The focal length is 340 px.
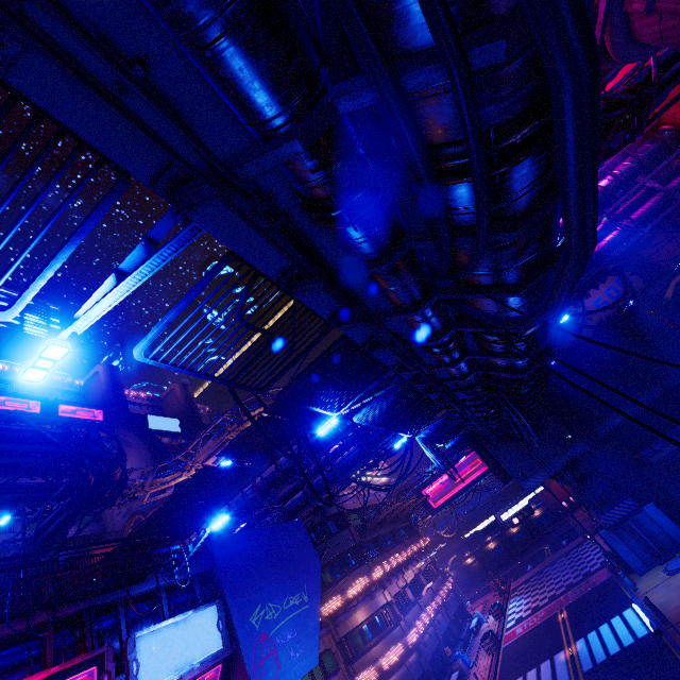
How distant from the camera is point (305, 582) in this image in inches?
691

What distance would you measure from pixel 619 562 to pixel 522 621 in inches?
391

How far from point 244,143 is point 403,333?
5626 millimetres

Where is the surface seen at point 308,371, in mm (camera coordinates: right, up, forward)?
(-701, -701, 7609)

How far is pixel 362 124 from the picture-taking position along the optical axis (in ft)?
11.3

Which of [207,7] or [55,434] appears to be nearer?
[207,7]

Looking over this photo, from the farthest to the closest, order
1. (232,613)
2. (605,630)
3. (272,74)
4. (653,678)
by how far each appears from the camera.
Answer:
1. (605,630)
2. (653,678)
3. (232,613)
4. (272,74)

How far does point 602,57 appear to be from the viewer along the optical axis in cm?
1141

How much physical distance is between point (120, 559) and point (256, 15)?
12561mm

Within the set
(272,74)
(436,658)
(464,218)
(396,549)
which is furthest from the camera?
(396,549)

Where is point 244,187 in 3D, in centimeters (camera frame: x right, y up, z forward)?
(-67, 108, 240)

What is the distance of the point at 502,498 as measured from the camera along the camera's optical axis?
63281 mm

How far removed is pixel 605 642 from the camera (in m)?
19.0

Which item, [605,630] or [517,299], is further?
[605,630]

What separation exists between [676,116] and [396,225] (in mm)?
26376

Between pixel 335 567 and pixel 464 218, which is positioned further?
pixel 335 567

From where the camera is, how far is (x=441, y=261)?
14.6 ft

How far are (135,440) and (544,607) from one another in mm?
50469

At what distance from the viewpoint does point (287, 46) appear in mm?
2344

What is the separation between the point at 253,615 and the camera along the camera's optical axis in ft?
46.0

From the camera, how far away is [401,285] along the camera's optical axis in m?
5.08

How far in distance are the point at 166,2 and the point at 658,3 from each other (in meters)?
15.2

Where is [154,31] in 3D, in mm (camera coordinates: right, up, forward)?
(-1442, 2401, 2645)
